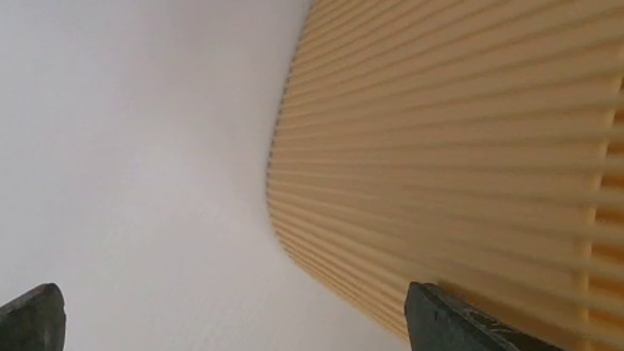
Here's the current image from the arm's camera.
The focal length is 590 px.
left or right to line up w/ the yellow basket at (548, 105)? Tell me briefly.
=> Right!
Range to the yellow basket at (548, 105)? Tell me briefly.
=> 12.2 centimetres from the camera.
